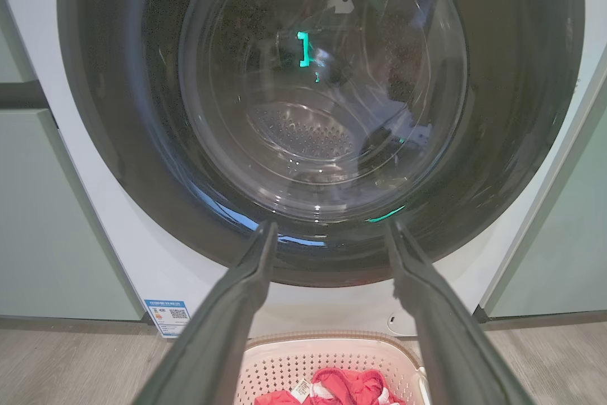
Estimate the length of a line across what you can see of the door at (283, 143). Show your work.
True span ≈ 48.0 cm
Edge pixels: (94, 143), (552, 143)
Span in the image = 552 - 94 = 458 px
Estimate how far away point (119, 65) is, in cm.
25.7
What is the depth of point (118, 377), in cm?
49.8
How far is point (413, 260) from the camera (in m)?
0.087
